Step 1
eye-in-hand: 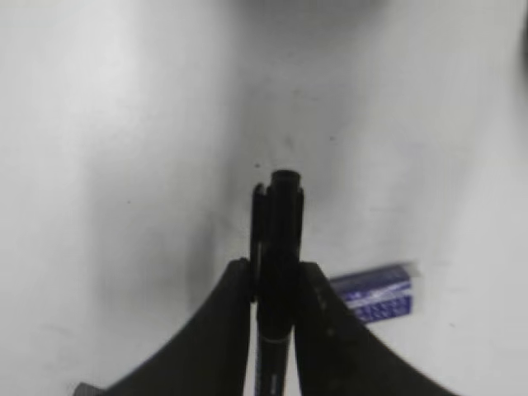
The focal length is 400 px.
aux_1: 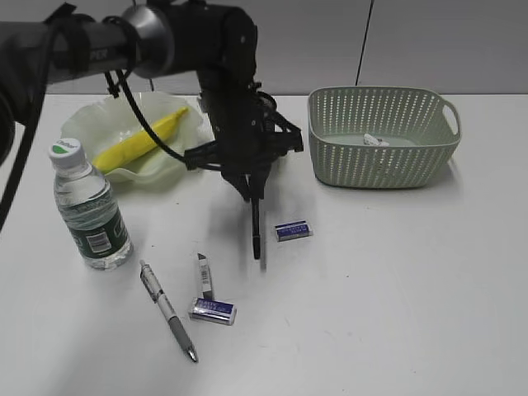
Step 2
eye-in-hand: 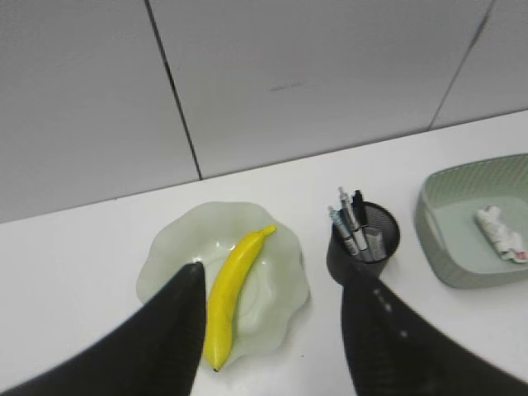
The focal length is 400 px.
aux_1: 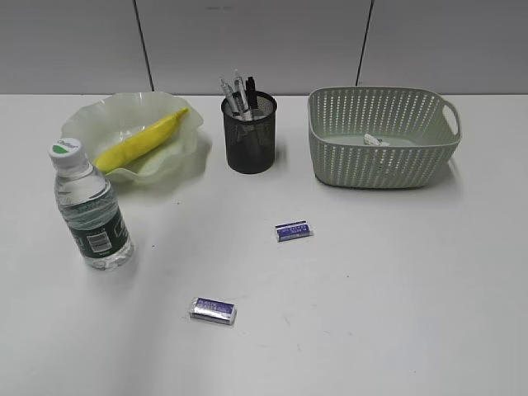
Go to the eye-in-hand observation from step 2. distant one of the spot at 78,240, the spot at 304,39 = spot at 78,240
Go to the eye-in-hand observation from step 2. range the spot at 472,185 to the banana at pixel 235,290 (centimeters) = 36.5
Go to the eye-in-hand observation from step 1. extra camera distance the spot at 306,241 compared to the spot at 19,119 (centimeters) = 3.2
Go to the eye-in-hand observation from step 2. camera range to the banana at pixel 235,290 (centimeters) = 52.0
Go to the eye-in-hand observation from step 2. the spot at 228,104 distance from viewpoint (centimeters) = 53.8
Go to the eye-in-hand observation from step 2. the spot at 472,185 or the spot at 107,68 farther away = spot at 472,185
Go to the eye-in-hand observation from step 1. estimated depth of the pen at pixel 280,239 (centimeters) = 10.8
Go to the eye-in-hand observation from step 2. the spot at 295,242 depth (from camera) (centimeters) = 53.3
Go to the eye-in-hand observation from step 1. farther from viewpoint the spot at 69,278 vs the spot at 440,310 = spot at 440,310
